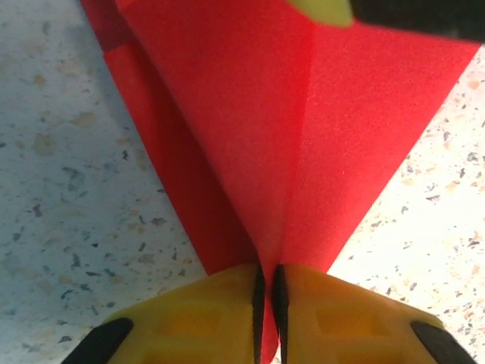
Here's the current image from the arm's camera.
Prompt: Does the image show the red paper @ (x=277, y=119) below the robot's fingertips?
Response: no

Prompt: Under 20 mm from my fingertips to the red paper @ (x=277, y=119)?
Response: no

